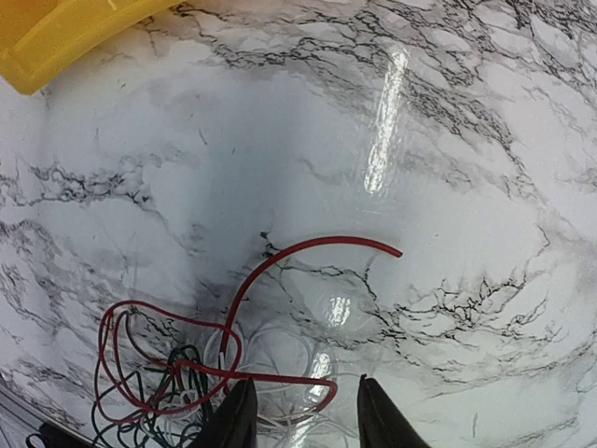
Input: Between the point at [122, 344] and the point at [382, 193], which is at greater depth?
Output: the point at [122, 344]
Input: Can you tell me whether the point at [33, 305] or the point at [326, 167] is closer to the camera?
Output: the point at [326, 167]
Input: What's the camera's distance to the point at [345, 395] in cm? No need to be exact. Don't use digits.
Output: seventeen centimetres
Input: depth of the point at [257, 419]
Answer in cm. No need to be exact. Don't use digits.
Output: seventeen centimetres
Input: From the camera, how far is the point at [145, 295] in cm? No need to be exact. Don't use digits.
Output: sixteen centimetres
